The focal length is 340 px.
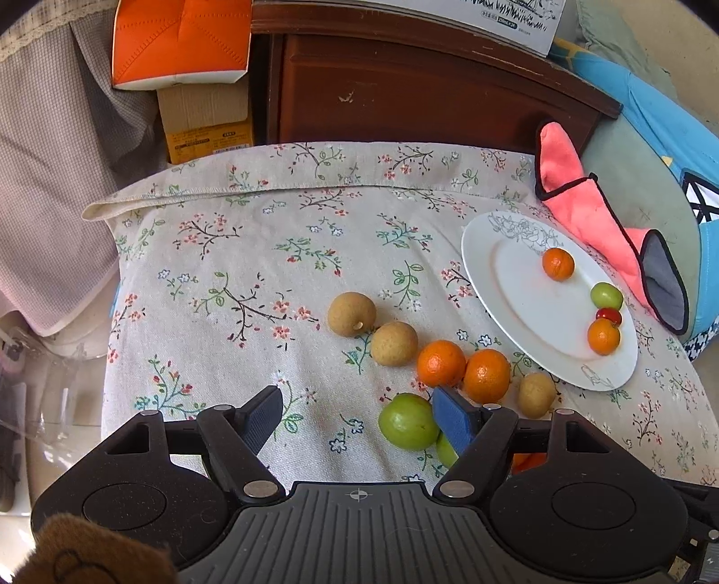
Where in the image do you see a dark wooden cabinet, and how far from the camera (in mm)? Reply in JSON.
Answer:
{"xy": [404, 90], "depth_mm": 287}

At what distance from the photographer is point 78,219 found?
0.308 m

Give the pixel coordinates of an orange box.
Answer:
(179, 40)

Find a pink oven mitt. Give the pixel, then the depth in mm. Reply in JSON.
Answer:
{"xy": [597, 224], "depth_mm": 347}

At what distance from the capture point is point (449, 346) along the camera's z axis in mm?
191

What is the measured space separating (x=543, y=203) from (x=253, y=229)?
360mm

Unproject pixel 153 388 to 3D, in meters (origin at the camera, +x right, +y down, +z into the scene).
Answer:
(-0.125, 0.047, 0.171)

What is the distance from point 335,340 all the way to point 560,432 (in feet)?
0.505

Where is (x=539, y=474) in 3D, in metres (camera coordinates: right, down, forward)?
(0.040, 0.036, 0.060)

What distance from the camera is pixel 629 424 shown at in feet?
0.661

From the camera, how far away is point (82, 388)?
428mm

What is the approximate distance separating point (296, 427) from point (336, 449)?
0.98 inches

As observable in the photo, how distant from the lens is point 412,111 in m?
0.309

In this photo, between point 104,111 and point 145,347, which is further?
point 104,111

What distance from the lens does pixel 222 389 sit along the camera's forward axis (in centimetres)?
18.0

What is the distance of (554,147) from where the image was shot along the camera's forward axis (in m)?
0.340

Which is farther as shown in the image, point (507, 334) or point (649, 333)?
point (649, 333)

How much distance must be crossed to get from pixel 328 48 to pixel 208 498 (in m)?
0.329

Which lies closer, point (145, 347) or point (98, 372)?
point (145, 347)

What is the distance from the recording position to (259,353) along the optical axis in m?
0.199
